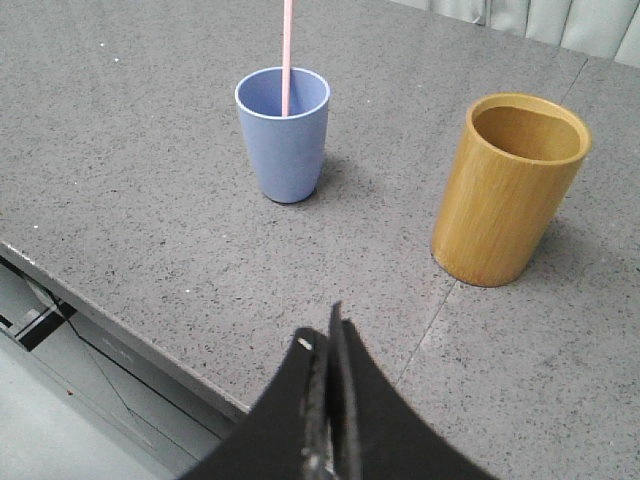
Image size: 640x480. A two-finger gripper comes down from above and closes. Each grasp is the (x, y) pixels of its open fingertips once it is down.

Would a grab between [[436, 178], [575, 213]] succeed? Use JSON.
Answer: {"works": false, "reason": "slips"}

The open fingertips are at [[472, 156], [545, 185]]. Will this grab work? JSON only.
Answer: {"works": false, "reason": "too_narrow"}

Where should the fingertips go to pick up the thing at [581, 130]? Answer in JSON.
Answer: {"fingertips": [[452, 142], [581, 179]]}

